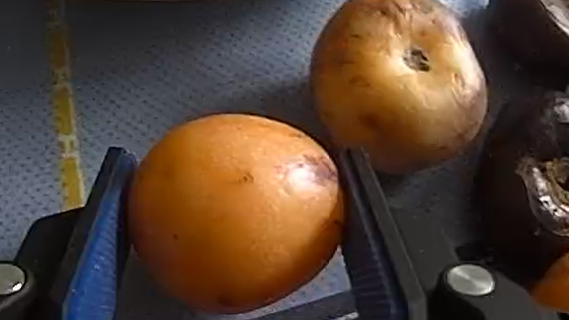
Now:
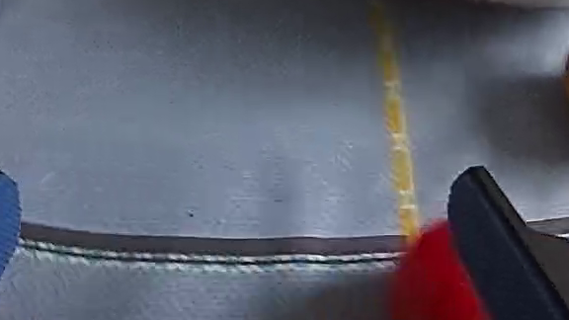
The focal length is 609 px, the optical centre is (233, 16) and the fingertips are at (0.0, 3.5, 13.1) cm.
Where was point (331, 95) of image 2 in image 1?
[3, 162]
